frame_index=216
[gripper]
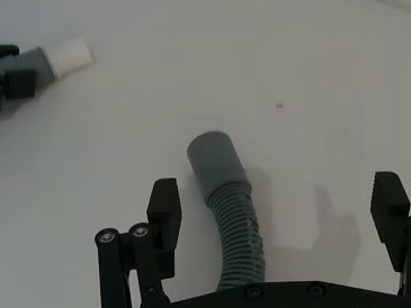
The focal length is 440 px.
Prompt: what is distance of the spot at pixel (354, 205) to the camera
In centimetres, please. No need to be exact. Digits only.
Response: 24

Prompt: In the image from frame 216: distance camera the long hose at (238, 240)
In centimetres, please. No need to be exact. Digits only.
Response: 21

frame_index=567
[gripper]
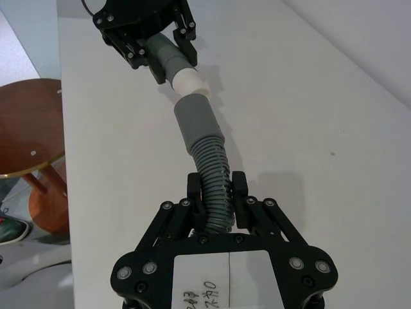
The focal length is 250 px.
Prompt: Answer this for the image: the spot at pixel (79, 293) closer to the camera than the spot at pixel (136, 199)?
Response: yes

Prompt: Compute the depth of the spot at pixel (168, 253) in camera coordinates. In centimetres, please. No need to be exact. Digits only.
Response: 11

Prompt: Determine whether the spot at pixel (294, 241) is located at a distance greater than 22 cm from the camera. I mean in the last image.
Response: no

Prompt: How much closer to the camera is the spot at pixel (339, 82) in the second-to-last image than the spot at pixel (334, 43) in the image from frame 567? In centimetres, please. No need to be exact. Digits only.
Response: 14

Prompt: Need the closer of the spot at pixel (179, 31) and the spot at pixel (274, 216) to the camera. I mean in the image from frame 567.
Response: spot at pixel (274, 216)

